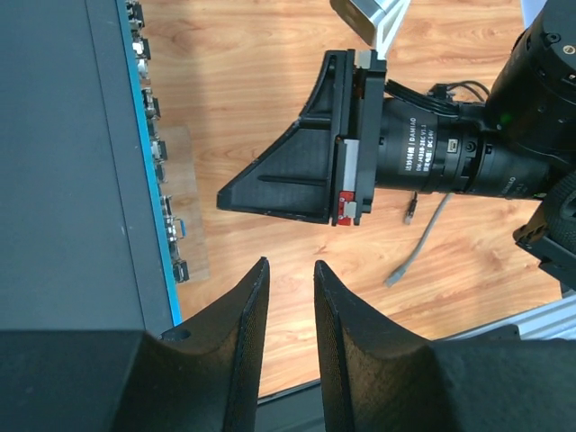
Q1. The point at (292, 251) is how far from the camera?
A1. Roughly 55.7 centimeters.

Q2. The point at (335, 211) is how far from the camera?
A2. Roughly 20.4 centimeters.

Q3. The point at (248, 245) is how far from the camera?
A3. Roughly 53.7 centimeters.

